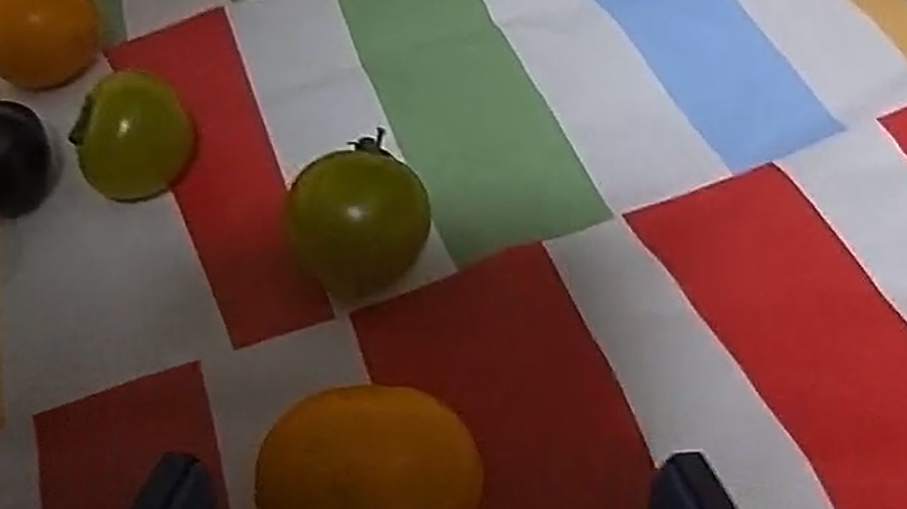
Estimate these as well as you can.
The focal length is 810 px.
The width of the green tomato at 356,221 is 3 centimeters.
The photo places the green tomato at 356,221 at a depth of 15 centimeters.
